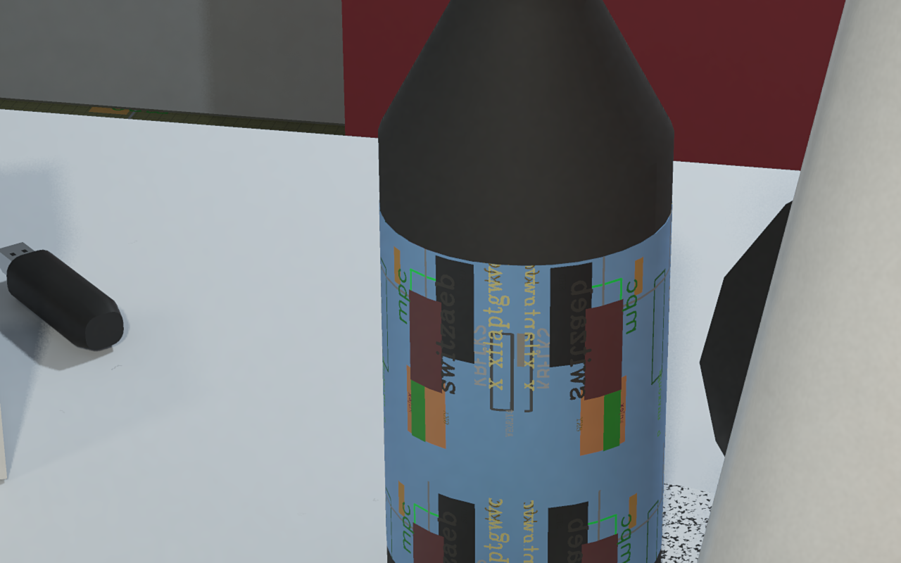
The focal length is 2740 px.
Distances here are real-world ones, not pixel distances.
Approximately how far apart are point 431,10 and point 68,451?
64.46 inches

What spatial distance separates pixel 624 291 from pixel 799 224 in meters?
0.219

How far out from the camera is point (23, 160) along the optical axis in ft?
2.699

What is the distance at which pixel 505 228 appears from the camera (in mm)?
535

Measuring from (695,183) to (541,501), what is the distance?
10.19 inches

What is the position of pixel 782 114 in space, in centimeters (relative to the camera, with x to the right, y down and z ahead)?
(27.3, -13.8, 225.5)

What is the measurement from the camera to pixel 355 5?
2.292 meters

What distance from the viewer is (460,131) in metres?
0.535

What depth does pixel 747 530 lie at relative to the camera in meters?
0.330

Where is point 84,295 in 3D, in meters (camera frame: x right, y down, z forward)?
(-0.095, 0.004, 0.713)

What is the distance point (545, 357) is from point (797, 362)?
0.223 meters

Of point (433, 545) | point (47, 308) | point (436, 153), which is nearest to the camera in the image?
point (436, 153)

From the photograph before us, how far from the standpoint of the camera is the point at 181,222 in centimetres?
78.3

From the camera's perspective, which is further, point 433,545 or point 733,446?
point 433,545

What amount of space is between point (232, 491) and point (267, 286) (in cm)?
10.9

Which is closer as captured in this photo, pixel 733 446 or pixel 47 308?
pixel 733 446

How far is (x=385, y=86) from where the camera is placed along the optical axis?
91.28 inches

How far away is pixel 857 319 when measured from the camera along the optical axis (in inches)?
12.55

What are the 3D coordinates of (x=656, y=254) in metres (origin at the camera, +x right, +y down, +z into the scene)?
(0.042, -0.005, 0.553)

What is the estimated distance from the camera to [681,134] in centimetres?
228.2

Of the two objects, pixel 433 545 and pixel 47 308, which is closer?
pixel 433 545

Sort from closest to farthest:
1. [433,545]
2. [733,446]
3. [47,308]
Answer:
[733,446] → [433,545] → [47,308]

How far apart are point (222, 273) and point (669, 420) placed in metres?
0.144
